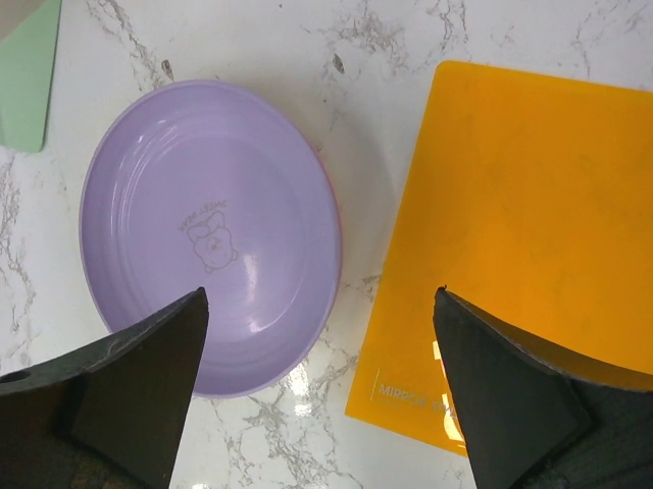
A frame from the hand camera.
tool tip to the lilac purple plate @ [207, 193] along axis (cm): 13.1
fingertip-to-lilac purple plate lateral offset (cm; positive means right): -8.0
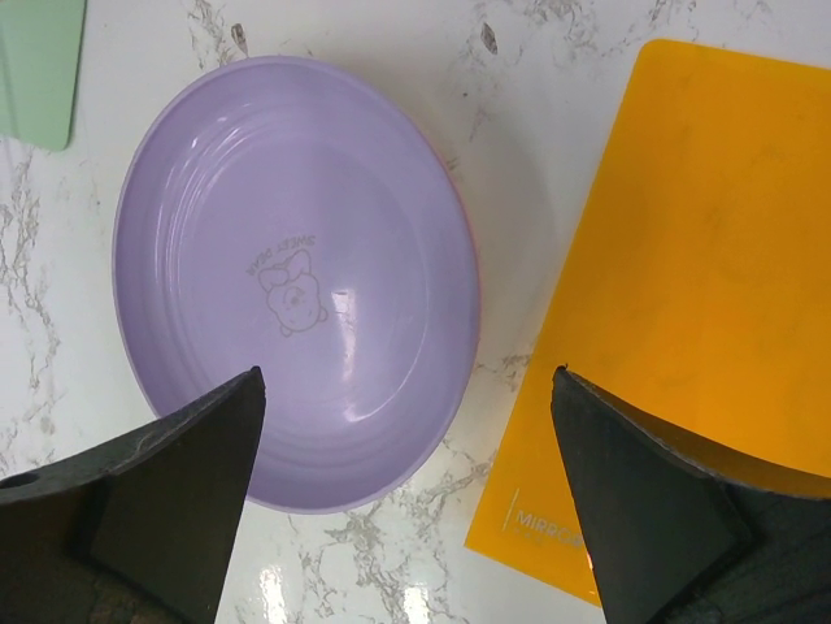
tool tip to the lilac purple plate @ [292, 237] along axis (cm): 11.8
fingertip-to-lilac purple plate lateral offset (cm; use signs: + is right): -5.9
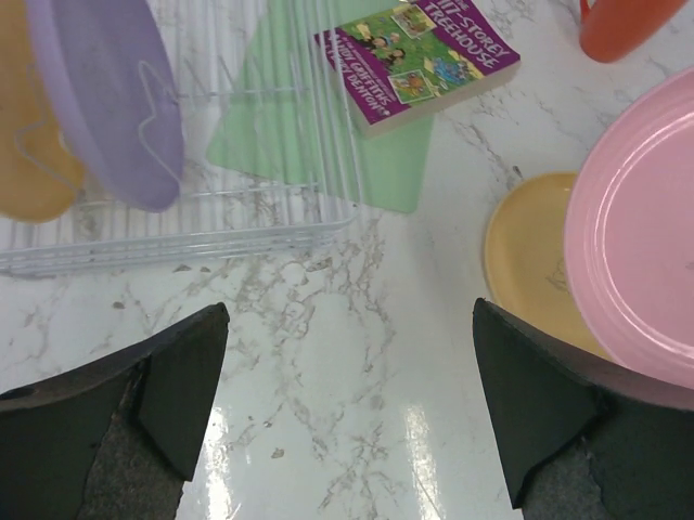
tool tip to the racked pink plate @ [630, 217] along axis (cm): 10.0
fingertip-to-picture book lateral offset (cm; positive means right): 6.2
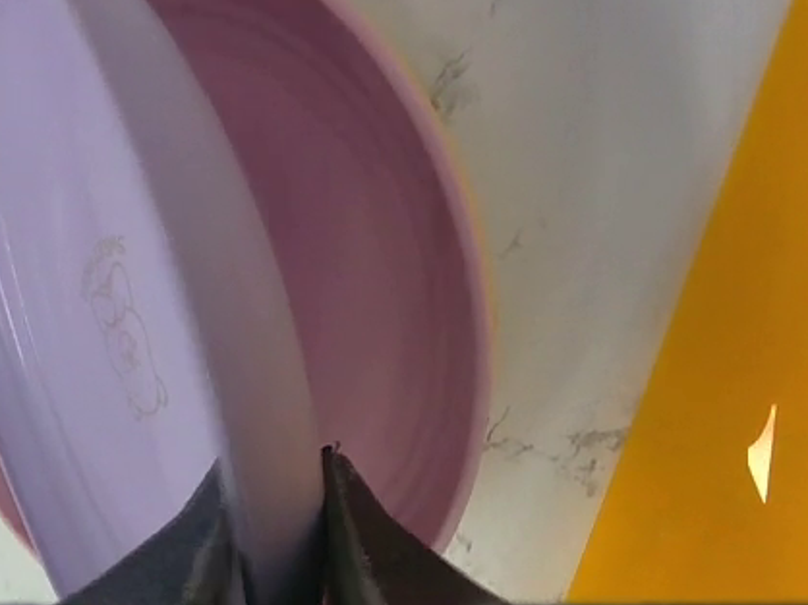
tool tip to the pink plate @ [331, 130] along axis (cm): 8.4
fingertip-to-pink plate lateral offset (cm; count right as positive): 1.1
